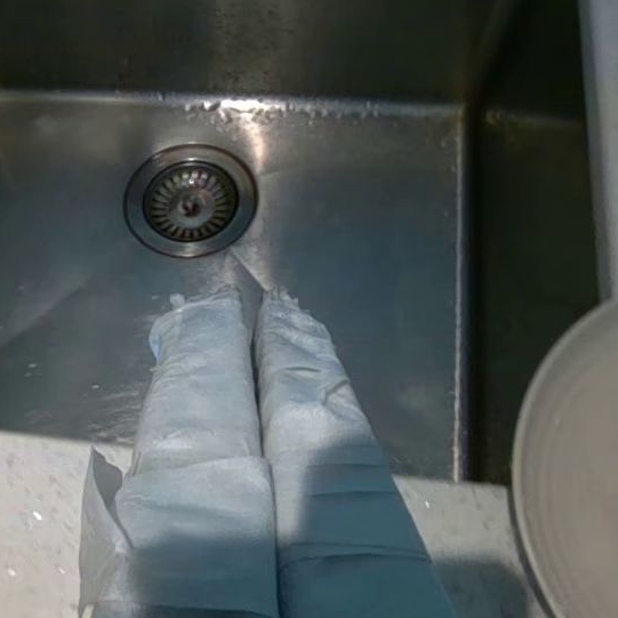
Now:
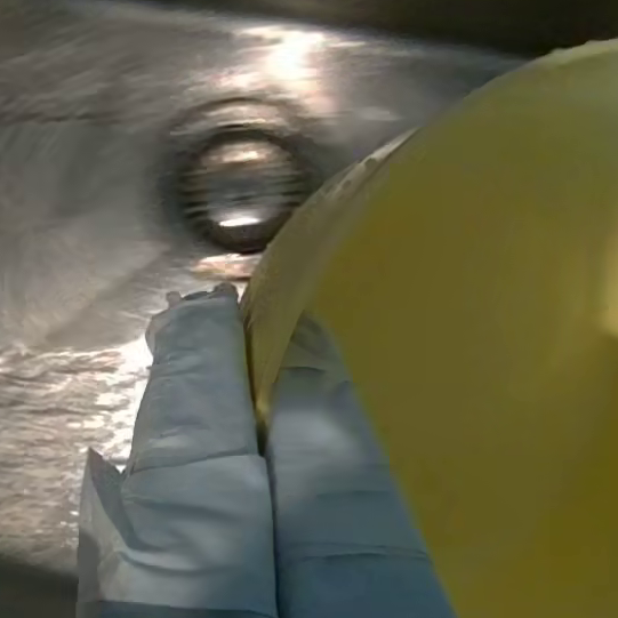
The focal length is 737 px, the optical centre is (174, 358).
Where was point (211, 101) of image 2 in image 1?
[164, 149]
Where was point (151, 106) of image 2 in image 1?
[121, 157]
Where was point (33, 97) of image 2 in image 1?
[38, 159]
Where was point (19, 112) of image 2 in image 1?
[28, 168]
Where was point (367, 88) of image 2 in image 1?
[272, 132]
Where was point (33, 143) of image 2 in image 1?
[38, 186]
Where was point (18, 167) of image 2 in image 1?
[27, 202]
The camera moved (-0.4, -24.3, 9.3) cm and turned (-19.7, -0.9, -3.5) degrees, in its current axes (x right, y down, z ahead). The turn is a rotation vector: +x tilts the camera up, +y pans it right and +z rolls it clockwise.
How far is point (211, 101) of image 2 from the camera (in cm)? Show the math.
Match in image 1: (164, 149)
Lens distortion: small
With the camera's turn undone = (164, 149) rotated by (19.7, 0.9, 3.5) degrees = (199, -168)
Disparity in y = -168 − 101 = -269 px
Pixels from centre = -168 − 358 = -526 px
Depth = (focal length × move down − pixels from centre × move ahead) ÷ disparity = (737 × (-24.3) − (-526) × 9.3) ÷ (-269) = (-17909.1 − (-4891.8)) ÷ (-269) = -13017.3 ÷ (-269) = 48.4 cm
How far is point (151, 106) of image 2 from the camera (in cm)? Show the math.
Match in image 1: (121, 157)
Lens distortion: small
With the camera's turn undone = (121, 157) rotated by (19.7, 0.9, 3.5) degrees = (148, -160)
Disparity in y = -160 − 106 = -266 px
Pixels from centre = -160 − 358 = -518 px
Depth = (focal length × move down − pixels from centre × move ahead) ÷ disparity = (737 × (-24.3) − (-518) × 9.3) ÷ (-266) = (-17909.1 − (-4817.4)) ÷ (-266) = -13091.7 ÷ (-266) = 49.2 cm
